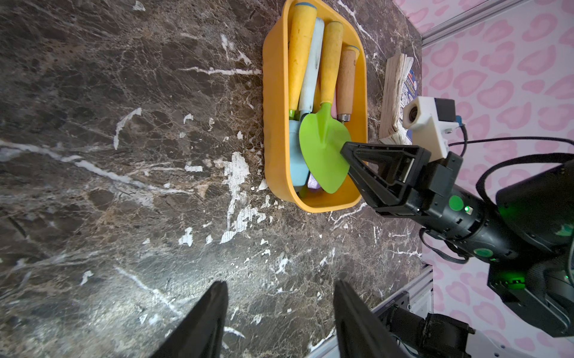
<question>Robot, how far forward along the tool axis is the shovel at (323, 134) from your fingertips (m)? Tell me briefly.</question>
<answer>Around 0.188 m to go.</answer>
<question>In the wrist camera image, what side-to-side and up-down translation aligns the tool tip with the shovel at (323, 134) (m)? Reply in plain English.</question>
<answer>0.056 m right and 0.019 m up to line up with the shovel at (323, 134).</answer>
